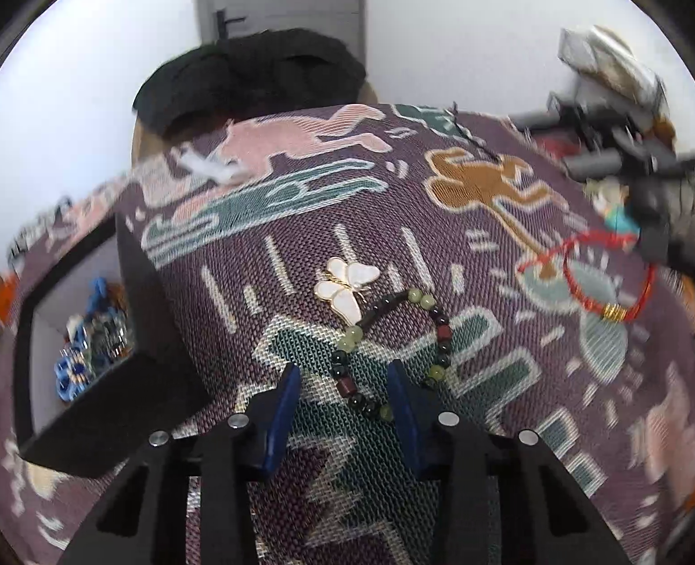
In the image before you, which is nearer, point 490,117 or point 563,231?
point 563,231

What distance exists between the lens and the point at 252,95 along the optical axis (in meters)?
0.42

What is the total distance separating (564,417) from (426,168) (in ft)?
0.78

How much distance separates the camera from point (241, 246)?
18.2 centimetres

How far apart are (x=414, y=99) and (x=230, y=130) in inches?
45.94

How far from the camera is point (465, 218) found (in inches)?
7.87

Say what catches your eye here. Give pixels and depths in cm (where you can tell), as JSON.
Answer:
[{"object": "black cushion", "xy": [254, 75], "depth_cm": 39.9}, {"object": "small white tube", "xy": [209, 167], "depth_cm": 25.3}, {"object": "beaded bracelet", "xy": [392, 345]}, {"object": "red string bracelet", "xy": [608, 282]}, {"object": "black box", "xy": [101, 331]}, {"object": "white butterfly charm", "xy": [347, 284], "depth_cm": 15.6}]

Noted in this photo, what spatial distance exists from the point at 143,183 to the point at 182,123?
7.37 inches

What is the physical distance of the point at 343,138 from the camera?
0.30 meters

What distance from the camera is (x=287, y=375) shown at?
0.11 meters

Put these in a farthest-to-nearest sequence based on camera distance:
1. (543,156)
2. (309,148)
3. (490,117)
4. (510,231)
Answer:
(490,117), (543,156), (309,148), (510,231)

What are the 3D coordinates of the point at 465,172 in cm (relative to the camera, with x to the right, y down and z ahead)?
(12.0, -11.3, 24.8)

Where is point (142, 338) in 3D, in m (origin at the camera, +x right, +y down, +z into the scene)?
(-0.073, 0.019, 0.077)

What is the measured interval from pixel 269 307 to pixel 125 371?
0.09 metres

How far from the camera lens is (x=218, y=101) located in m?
0.37

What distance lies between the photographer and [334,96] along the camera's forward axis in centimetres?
44.3

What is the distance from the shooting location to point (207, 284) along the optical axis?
0.531 ft

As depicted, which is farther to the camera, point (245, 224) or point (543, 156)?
point (543, 156)
